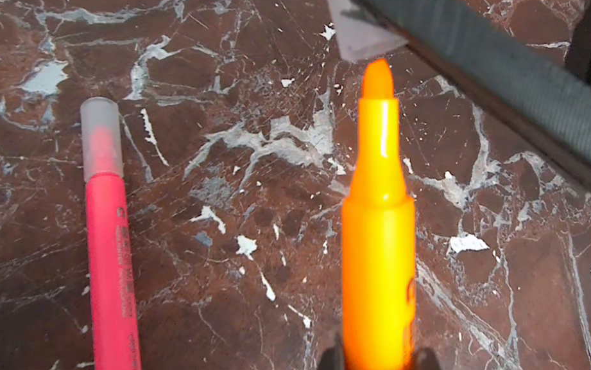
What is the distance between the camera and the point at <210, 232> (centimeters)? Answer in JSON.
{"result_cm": 23.0}
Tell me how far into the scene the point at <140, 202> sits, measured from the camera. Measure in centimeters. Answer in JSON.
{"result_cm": 22.9}
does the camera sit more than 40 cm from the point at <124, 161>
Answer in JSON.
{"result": false}
